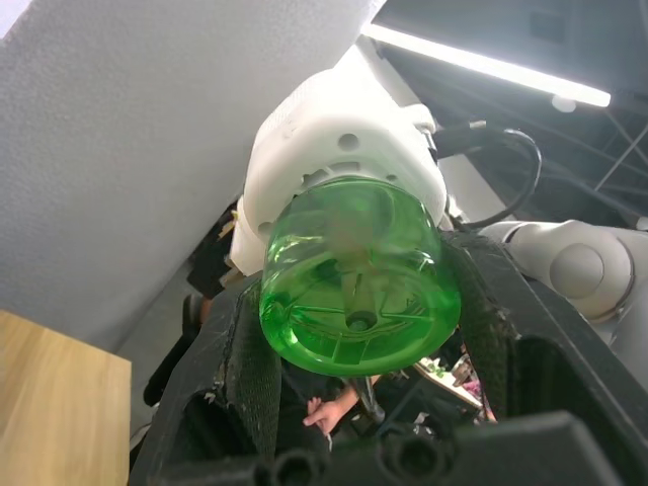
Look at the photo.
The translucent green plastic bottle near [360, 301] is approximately 4.2 cm in width.
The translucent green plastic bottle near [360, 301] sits 8.9 cm from the camera.
